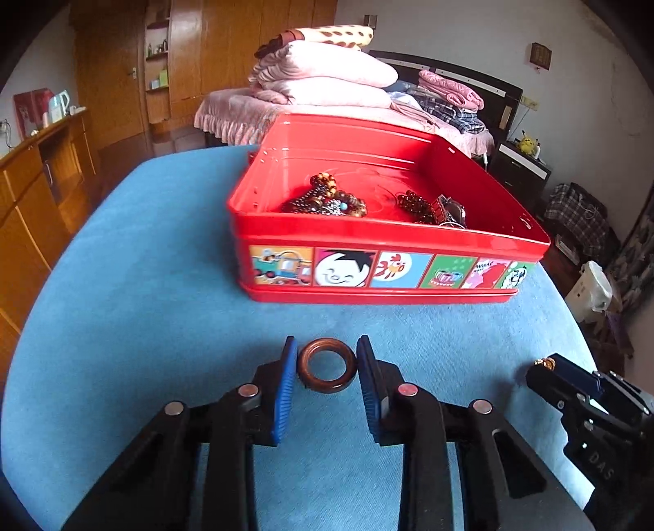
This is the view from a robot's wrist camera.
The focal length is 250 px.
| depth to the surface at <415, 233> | 4.8 inches. |
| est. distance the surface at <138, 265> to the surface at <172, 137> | 126.6 inches. |
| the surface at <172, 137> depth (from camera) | 89.3 inches. |
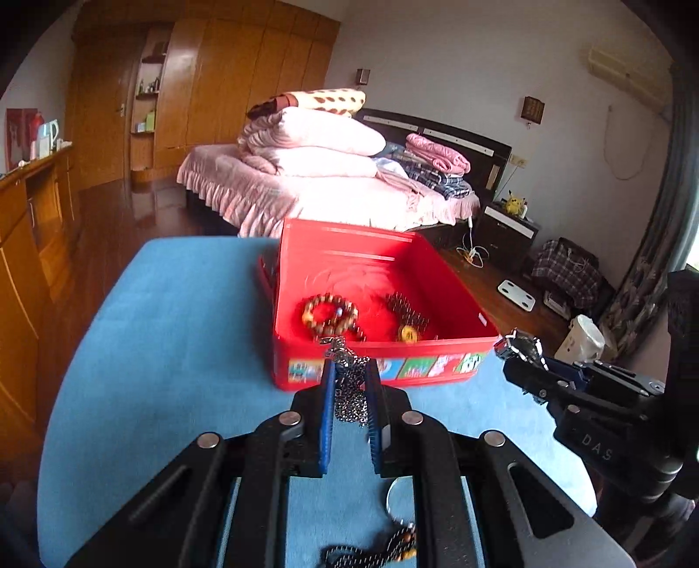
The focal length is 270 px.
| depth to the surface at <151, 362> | 8.1 inches. |
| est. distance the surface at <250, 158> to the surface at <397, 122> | 81.7 inches. |
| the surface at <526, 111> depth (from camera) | 61.1 inches. |
